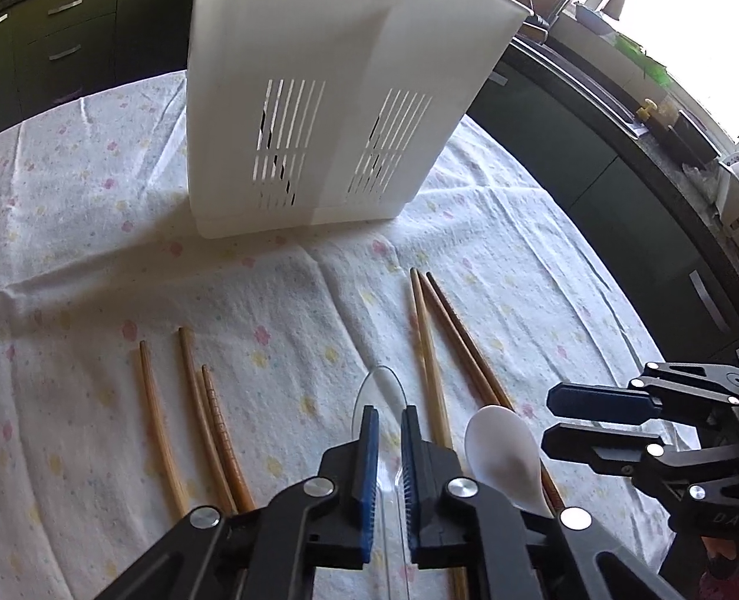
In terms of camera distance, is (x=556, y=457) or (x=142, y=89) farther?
(x=142, y=89)

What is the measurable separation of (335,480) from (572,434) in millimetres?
104

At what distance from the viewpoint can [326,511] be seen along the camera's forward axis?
2.81 inches

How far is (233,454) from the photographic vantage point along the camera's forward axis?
0.430 feet

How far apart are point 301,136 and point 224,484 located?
150 millimetres

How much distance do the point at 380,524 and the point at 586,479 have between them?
0.450ft

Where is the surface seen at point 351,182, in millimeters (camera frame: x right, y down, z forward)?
(-10, -64, 190)

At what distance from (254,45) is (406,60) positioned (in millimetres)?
63

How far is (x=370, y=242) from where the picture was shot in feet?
0.71

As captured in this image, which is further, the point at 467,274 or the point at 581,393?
the point at 467,274

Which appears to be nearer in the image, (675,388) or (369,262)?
(675,388)

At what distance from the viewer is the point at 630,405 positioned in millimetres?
135

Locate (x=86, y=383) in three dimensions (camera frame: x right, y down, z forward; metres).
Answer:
(-0.129, 0.034, 0.124)

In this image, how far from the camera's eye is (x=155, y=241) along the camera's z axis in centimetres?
17.4

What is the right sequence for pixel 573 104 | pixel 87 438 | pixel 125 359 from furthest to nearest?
pixel 573 104
pixel 125 359
pixel 87 438

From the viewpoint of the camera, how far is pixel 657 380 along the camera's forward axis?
141 millimetres

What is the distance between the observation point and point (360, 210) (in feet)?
0.70

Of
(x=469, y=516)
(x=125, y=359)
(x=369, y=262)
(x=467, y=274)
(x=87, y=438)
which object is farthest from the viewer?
(x=467, y=274)

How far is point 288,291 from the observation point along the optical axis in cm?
18.2

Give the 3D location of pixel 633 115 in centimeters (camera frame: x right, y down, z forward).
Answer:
(71.3, -53.4, 71.0)

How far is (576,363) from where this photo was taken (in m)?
0.22

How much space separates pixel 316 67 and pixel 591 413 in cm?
19.6

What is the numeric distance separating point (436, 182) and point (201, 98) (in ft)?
0.66
